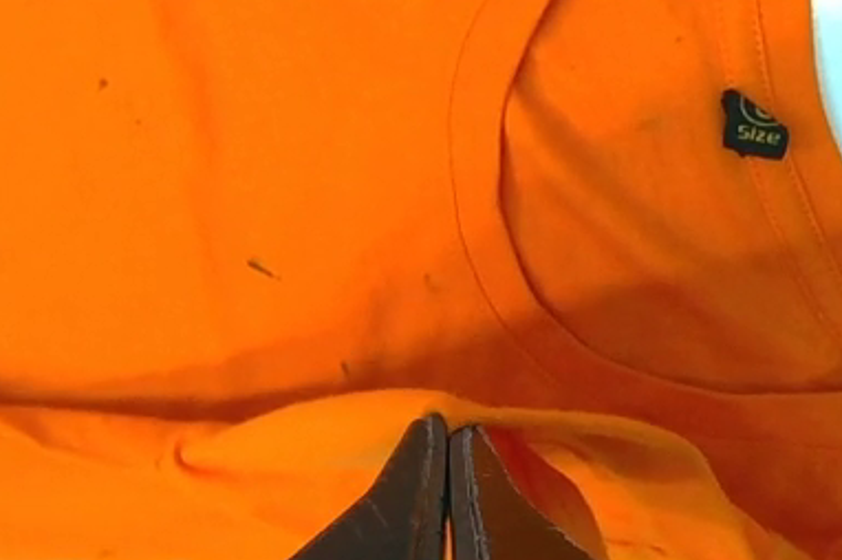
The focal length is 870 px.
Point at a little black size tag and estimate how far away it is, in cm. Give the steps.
Location: (752, 124)
Opposite edges: (723, 111), (781, 155)
Apparent span = sqrt((781 - 723)^2 + (155 - 111)^2) = 73 px
True span ≈ 1.8 cm
Depth = focal length * true span / apparent span = 870 * 1.8 / 73 = 21.5 cm
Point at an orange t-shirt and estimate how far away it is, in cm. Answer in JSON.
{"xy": [175, 78], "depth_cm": 29.6}
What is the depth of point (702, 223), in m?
0.240
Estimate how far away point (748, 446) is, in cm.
24.8
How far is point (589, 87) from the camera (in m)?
0.241
